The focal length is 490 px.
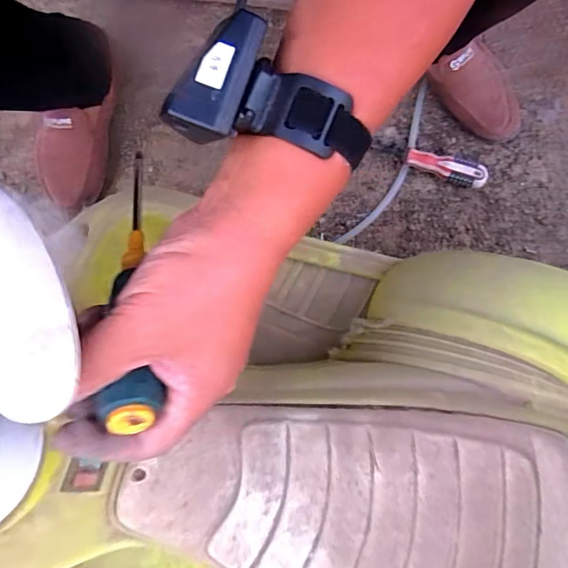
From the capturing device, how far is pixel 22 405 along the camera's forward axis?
0.22 metres

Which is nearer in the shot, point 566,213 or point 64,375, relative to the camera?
point 64,375

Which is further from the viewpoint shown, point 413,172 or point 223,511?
point 413,172

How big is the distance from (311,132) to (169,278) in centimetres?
9.8

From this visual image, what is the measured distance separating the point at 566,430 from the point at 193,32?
0.71 metres

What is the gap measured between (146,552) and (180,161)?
0.45 m

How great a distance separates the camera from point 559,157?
0.61 metres

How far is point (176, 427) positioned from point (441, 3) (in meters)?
0.26

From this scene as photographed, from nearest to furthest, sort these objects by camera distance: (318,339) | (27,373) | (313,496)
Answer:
1. (27,373)
2. (313,496)
3. (318,339)

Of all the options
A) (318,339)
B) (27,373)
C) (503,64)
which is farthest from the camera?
(503,64)

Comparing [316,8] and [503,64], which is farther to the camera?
[503,64]

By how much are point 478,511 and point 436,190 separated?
41.5 cm

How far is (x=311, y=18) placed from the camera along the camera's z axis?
24.5 centimetres

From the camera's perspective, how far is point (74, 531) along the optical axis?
353 millimetres

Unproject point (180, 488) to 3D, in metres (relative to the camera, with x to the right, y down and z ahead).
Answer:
(-0.065, 0.134, 0.375)

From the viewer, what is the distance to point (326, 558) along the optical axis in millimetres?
354

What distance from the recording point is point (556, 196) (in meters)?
0.61

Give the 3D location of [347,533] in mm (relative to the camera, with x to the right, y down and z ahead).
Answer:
(46, 162, 353)

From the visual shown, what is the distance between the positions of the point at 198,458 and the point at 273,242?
19.5 cm

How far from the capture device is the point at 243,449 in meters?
0.38

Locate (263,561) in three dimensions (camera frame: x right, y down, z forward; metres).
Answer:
(-0.008, 0.178, 0.363)

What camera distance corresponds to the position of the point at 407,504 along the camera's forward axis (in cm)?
34.7

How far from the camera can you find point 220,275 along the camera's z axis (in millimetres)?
242
